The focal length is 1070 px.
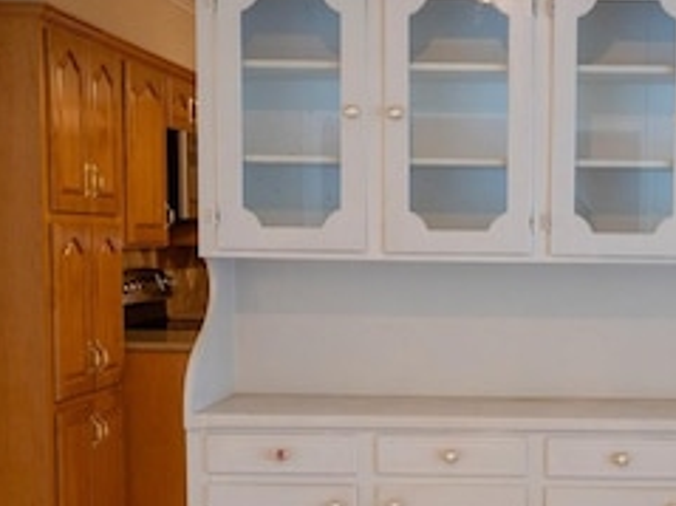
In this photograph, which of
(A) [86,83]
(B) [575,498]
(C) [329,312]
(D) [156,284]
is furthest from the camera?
(D) [156,284]

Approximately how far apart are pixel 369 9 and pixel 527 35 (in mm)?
430

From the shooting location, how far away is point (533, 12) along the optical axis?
9.58ft

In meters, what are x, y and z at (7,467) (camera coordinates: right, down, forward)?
(-1.18, 0.79, 4.17)

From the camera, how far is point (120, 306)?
4.74 meters

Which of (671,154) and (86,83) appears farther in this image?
(86,83)

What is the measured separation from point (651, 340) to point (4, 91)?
246 centimetres

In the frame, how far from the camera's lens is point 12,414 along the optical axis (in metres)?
4.17

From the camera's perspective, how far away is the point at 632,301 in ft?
10.4

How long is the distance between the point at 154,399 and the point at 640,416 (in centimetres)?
253

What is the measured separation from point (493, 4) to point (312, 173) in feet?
2.21

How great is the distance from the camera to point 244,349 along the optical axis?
3.39 m

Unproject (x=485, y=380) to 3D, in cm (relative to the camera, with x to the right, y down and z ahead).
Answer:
(45, 39, 324)

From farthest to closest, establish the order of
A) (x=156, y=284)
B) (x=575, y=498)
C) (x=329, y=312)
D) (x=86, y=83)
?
(x=156, y=284), (x=86, y=83), (x=329, y=312), (x=575, y=498)

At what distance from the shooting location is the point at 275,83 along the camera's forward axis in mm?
3082

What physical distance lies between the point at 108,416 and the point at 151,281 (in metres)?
1.08

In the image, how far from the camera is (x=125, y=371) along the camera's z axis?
4.81 meters

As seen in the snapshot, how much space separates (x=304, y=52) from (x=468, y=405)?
3.54ft

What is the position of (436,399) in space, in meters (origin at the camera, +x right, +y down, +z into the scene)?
(0.29, 0.44, 3.18)

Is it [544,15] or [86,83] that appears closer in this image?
[544,15]

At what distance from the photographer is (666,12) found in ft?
9.37

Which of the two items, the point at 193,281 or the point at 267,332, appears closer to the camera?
the point at 267,332

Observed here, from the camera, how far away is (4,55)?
13.7 feet
